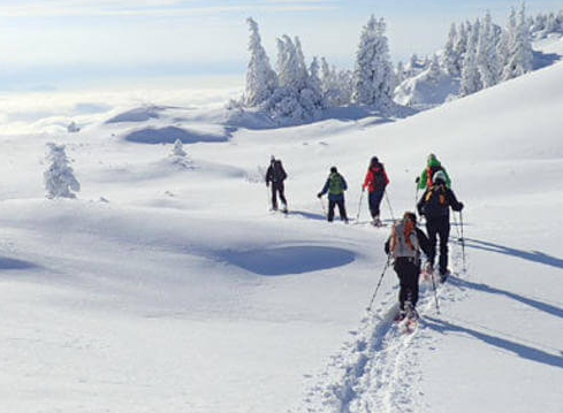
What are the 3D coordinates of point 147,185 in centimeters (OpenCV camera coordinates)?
(-895, -138, 4415)

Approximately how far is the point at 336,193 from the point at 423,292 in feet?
26.1

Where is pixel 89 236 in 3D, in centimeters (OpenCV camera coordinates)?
(-447, 70, 1529)

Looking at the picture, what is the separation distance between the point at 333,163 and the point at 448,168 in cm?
1262

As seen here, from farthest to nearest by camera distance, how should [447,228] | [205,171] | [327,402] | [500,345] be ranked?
1. [205,171]
2. [447,228]
3. [500,345]
4. [327,402]

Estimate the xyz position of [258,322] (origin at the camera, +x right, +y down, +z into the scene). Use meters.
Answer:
(-0.41, 2.06, 11.65)

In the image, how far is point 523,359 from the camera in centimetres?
984

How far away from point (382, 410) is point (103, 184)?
131 feet

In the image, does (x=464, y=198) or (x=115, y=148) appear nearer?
(x=464, y=198)

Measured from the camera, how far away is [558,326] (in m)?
11.2

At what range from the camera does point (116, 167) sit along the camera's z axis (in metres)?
49.8

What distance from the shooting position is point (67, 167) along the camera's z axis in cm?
3651

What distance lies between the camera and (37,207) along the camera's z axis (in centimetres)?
1721

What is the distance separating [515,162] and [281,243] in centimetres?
1913

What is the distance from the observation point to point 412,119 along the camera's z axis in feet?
169

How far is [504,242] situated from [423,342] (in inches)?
285

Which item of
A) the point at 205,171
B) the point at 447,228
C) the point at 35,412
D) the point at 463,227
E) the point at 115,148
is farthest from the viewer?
the point at 115,148

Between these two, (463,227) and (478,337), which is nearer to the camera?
(478,337)

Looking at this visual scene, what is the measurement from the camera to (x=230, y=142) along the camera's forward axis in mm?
75474

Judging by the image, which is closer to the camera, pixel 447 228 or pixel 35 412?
pixel 35 412

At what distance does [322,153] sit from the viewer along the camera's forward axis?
161 feet

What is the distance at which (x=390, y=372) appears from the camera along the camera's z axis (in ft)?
30.4

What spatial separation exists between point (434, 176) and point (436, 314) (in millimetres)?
3858
